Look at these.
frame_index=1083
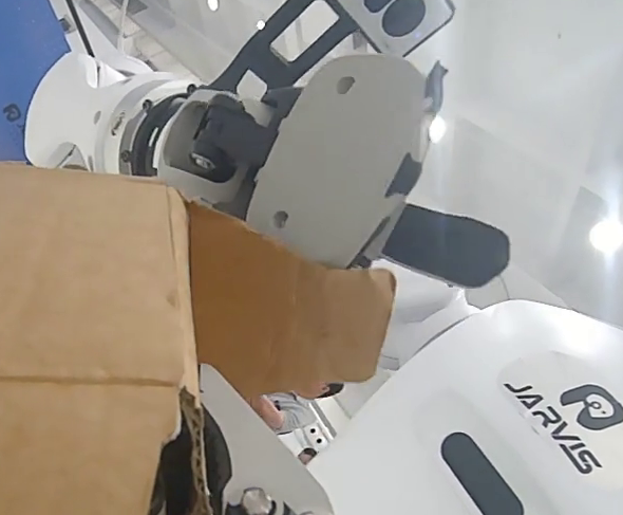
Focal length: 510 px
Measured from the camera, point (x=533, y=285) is 209.4in away.
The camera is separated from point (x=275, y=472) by 3.6in.
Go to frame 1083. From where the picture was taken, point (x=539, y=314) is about 16.7in away.
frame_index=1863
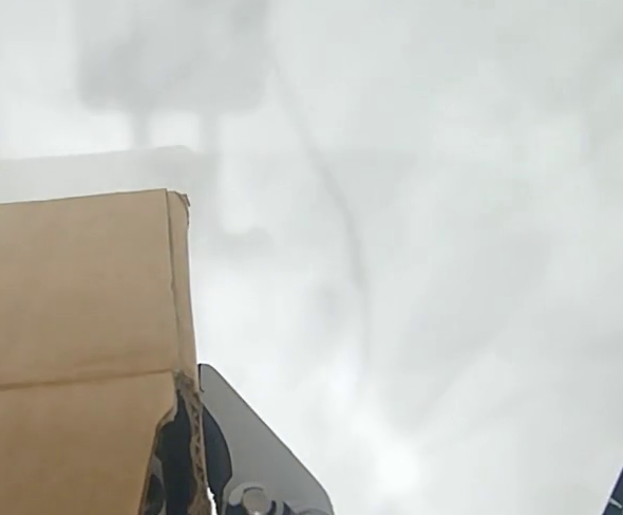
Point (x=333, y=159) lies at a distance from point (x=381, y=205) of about 1.1in.
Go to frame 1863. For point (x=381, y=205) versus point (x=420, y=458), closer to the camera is point (x=381, y=205).
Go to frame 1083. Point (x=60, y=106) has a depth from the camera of 11.3in.
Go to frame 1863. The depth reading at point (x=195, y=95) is 7.6in.
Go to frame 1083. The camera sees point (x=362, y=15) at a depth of 9.6in.
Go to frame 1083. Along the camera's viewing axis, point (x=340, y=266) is 6.6in out.
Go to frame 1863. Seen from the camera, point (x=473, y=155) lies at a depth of 9.0in.
